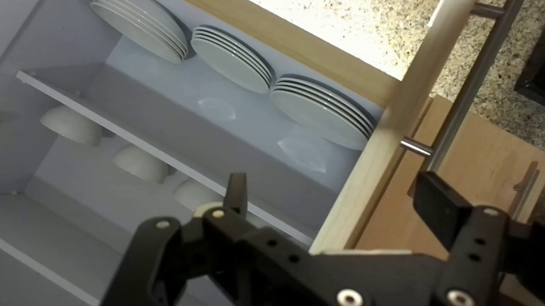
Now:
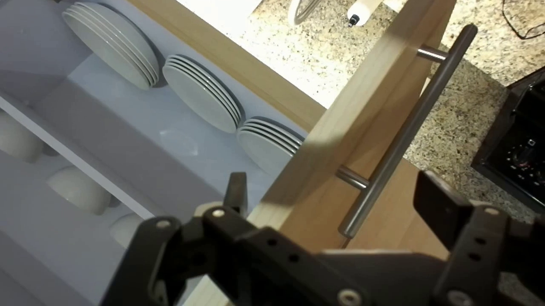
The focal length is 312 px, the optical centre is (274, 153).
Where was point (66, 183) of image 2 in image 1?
[129, 160]
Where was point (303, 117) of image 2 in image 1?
[332, 69]
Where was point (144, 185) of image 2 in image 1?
[193, 153]
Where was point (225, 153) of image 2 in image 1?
[261, 113]
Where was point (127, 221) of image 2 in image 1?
[187, 185]
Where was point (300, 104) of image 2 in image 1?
[328, 56]
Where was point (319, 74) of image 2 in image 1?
[343, 17]
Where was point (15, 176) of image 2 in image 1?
[84, 159]
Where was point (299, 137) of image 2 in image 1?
[331, 89]
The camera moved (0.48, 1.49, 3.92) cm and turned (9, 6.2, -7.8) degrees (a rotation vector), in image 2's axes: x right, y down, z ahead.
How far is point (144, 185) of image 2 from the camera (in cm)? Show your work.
In image 1: (193, 153)
Lens distortion: small
Without the rotation = (193, 153) rotated by (-9, -6.2, 7.8) degrees = (152, 189)
Shift in x = 152 - 144 = 8 px, too small to triangulate
Depth ≈ 81.0 cm
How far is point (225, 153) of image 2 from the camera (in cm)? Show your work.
In image 1: (261, 113)
Lens distortion: small
Without the rotation = (261, 113) rotated by (-9, -6.2, 7.8) degrees = (229, 158)
Shift in y = 158 - 153 = 5 px, too small to triangulate
Depth ≈ 84.9 cm
